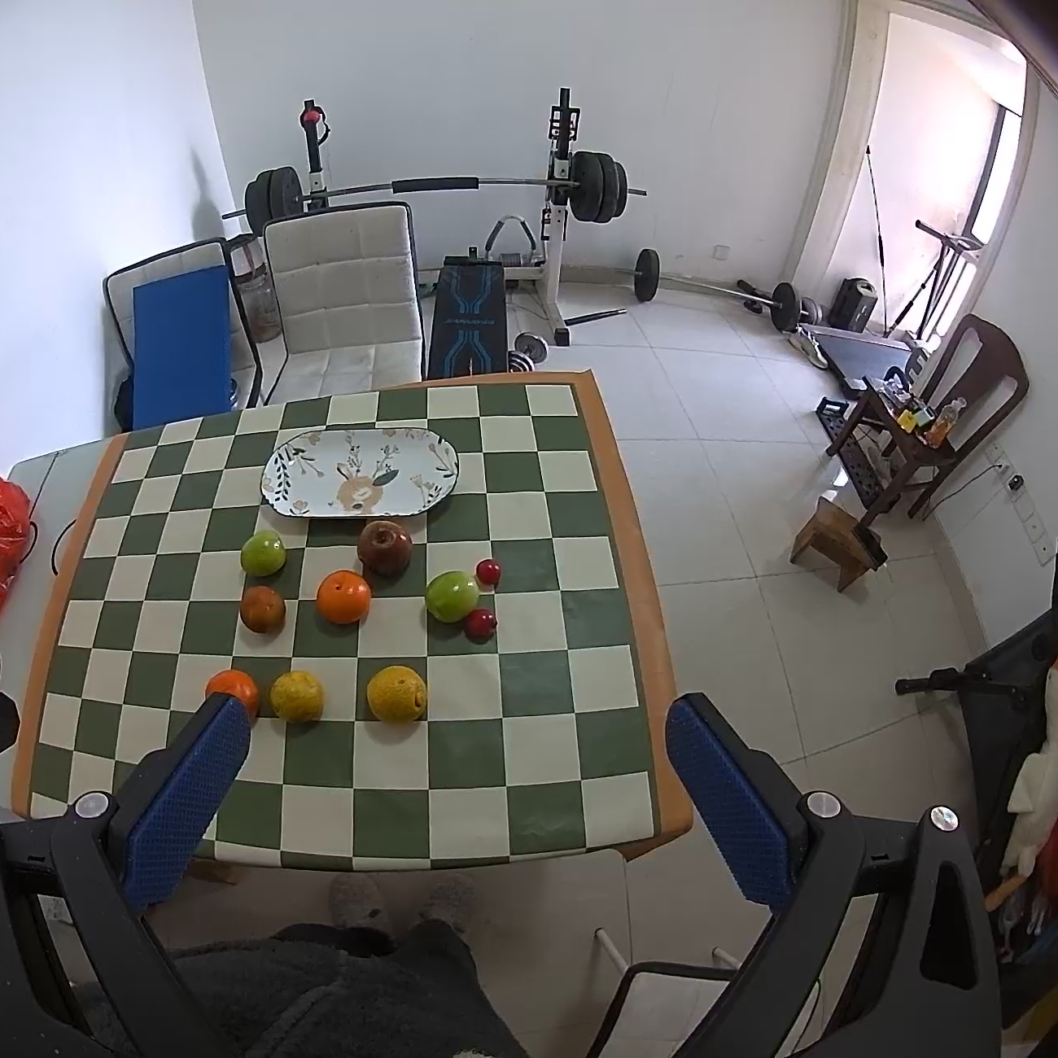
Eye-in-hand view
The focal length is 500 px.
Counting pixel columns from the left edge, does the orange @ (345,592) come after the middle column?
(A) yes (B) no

(B)

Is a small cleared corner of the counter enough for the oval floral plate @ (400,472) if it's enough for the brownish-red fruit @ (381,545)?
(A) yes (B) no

(B)

